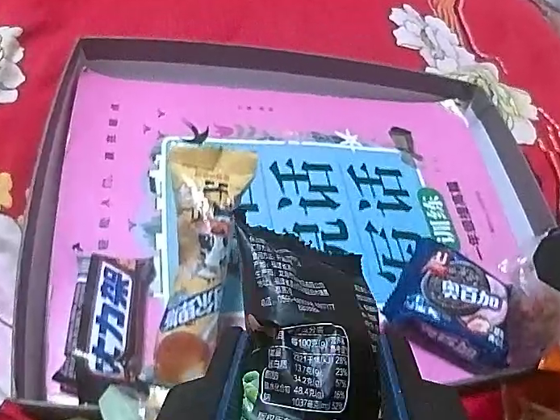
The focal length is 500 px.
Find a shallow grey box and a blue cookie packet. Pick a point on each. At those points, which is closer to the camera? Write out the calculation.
Shallow grey box: pixel (47, 227), depth: about 21.8 cm
Blue cookie packet: pixel (450, 308), depth: about 24.6 cm
Comparison: 21.8 < 24.6
Answer: shallow grey box
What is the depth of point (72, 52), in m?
0.26
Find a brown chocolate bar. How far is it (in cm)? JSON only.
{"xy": [111, 320], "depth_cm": 19.6}
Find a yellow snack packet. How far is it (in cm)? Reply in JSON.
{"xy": [200, 243], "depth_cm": 20.2}
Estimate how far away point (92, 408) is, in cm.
16.1
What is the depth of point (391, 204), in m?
0.31
